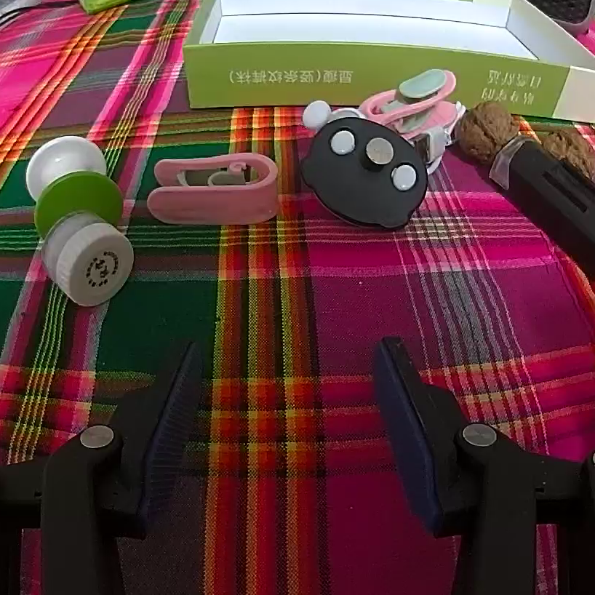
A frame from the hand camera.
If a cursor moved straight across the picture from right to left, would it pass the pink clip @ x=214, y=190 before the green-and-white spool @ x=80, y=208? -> Yes
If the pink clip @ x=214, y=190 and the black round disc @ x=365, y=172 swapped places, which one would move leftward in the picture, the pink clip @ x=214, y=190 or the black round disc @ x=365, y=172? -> The black round disc
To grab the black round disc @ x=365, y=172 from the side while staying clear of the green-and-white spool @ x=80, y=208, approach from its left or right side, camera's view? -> Right
